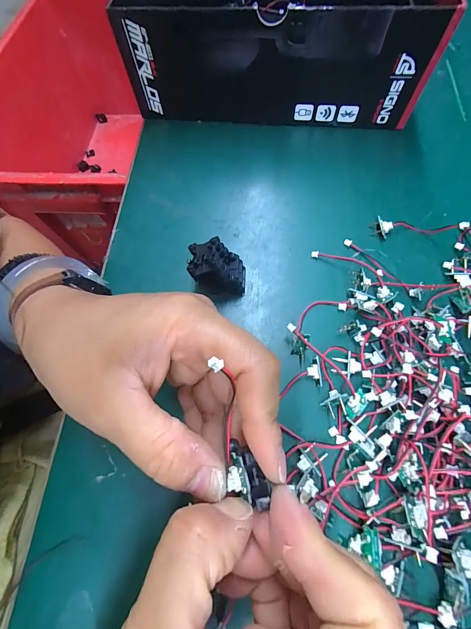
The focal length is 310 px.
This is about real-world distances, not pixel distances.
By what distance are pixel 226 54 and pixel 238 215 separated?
12.4 centimetres

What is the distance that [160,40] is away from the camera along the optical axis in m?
0.20

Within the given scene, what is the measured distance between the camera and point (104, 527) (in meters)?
0.18

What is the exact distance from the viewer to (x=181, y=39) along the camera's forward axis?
0.654 ft

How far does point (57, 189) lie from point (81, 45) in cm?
52.5

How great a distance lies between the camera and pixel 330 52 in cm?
20.4

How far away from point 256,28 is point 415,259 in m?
0.20

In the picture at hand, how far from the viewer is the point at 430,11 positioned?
0.571 ft

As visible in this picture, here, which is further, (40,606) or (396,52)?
(396,52)

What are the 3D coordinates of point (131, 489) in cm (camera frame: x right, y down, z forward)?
(-5.7, 9.1, 18.1)

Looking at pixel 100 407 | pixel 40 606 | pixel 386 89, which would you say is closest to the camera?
pixel 100 407

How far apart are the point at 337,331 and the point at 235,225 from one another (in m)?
0.10

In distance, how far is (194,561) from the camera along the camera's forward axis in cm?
10.2

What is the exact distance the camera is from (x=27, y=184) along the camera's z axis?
0.39 m

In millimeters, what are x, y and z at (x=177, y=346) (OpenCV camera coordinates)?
(-23, 11, 124)

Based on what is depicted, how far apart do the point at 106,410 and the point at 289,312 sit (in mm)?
125

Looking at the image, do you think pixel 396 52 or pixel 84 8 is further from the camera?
pixel 84 8

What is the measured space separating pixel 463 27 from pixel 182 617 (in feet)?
1.75

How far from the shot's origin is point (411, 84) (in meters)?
0.22

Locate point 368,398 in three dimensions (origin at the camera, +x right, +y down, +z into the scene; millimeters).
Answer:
(73, 43, 184)

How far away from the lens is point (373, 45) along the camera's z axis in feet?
0.64

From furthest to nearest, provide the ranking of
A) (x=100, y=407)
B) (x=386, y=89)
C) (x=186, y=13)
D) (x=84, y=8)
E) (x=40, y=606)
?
(x=84, y=8)
(x=386, y=89)
(x=186, y=13)
(x=40, y=606)
(x=100, y=407)

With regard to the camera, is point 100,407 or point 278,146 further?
point 278,146
